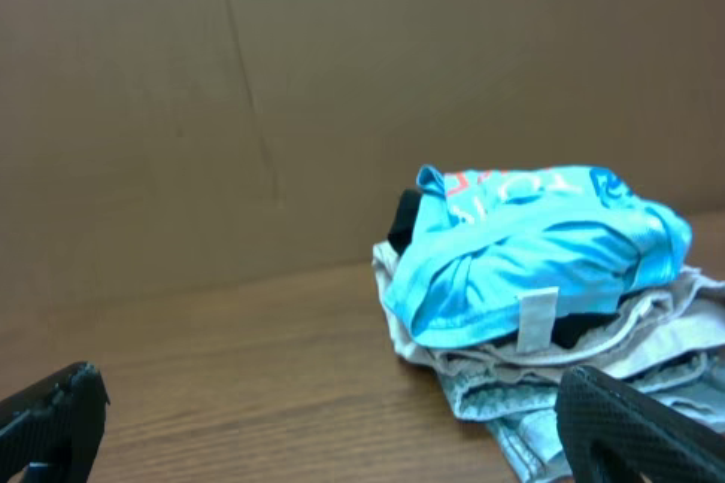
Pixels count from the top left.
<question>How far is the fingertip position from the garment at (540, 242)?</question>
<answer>29.4 centimeters</answer>
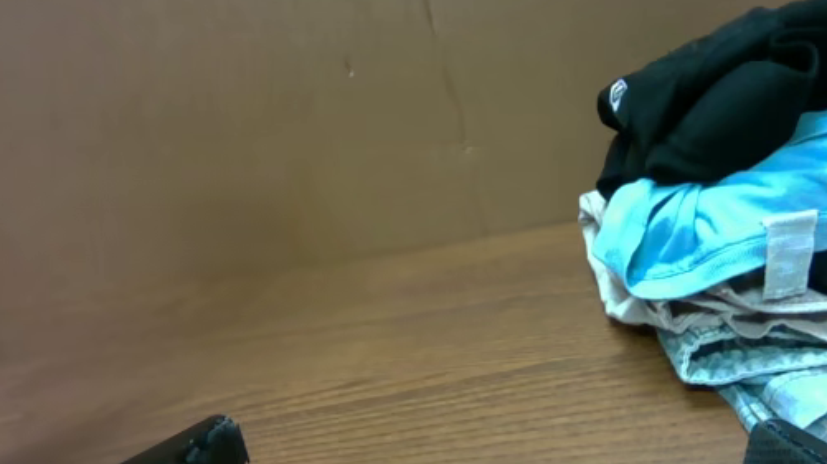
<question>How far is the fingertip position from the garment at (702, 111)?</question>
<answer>26.9 centimeters</answer>
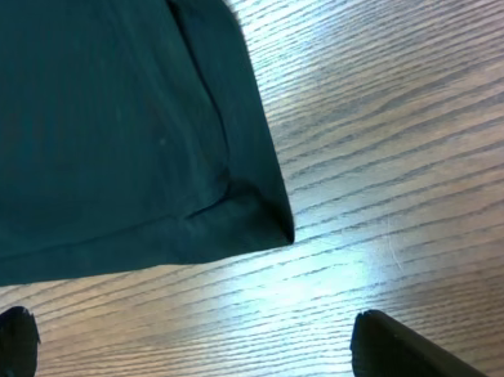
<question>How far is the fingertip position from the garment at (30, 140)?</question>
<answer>20.4 centimeters</answer>
